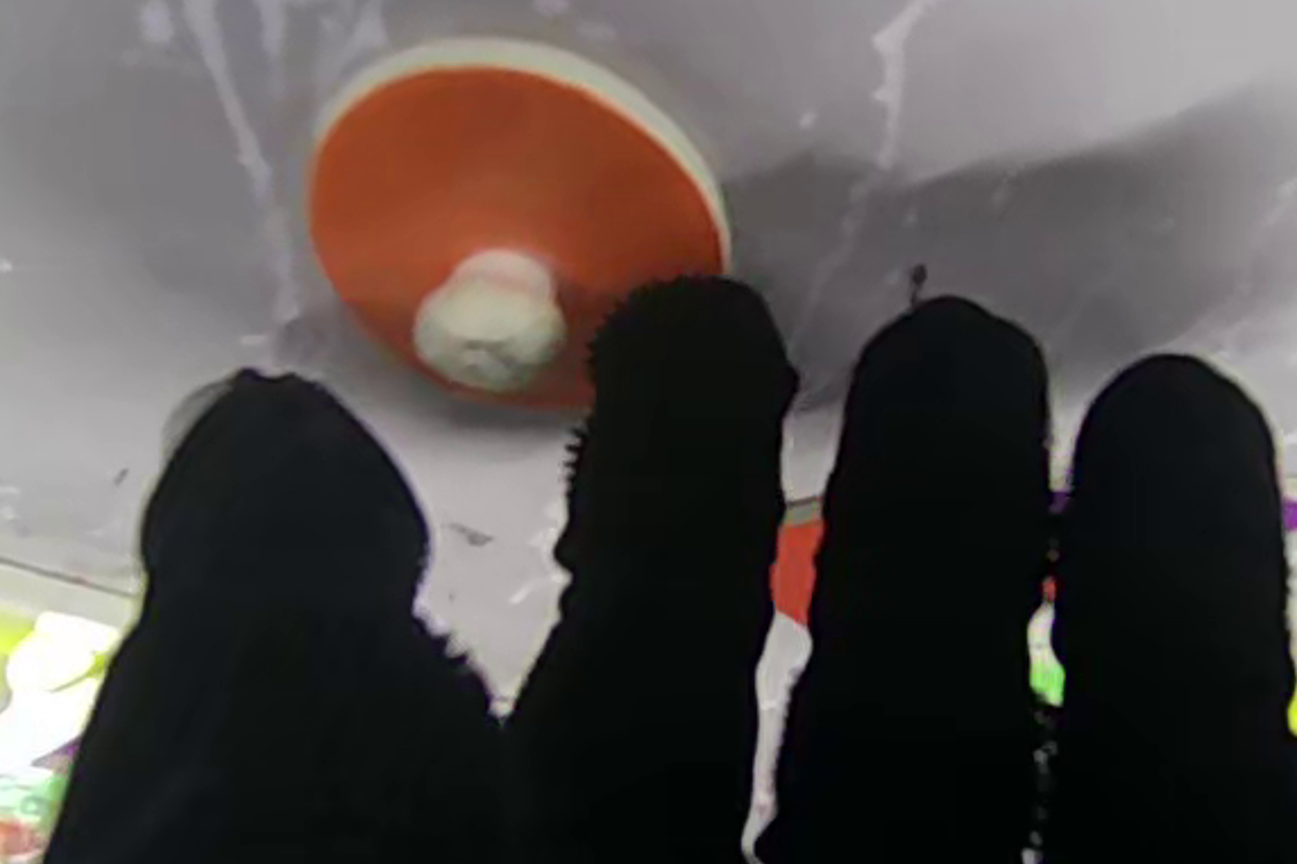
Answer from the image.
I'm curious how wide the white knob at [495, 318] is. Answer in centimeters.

1.5

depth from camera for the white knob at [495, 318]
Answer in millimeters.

111

